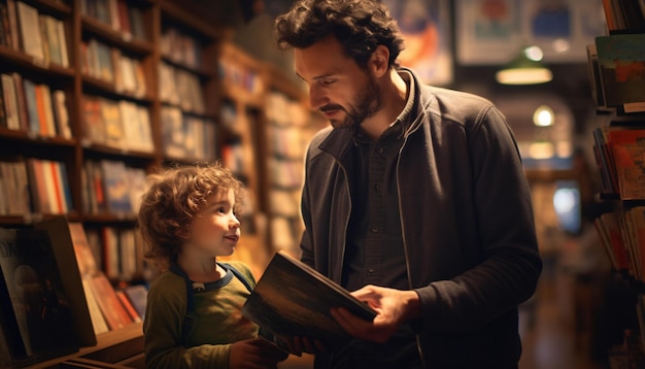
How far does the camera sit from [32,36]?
402cm

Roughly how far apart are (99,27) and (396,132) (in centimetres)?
313

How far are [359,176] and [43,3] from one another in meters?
2.65

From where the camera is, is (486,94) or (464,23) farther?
(486,94)

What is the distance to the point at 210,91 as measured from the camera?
6.54 m

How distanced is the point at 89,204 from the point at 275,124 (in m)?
3.84

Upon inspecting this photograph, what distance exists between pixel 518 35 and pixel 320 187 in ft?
20.6

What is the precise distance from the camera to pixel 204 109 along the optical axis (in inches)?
257

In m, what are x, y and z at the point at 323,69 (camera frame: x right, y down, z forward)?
(0.00, -0.32, 2.11)

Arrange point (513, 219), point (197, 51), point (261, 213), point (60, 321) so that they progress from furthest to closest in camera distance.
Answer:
point (261, 213), point (197, 51), point (60, 321), point (513, 219)

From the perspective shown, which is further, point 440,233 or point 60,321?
point 60,321

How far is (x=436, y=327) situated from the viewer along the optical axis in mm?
1900

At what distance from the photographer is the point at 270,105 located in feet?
26.9

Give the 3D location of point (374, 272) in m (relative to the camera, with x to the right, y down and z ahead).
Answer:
(0.15, 0.25, 2.12)

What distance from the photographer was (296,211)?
8750 millimetres

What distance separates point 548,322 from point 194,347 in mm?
8739

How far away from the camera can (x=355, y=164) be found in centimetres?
230

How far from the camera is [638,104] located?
99.0 inches

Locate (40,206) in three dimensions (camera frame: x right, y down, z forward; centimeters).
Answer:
(-152, 12, 410)

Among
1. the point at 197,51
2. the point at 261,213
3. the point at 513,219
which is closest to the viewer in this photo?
the point at 513,219

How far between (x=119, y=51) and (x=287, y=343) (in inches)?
141

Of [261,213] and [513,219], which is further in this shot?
[261,213]

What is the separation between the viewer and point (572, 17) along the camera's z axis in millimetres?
8133
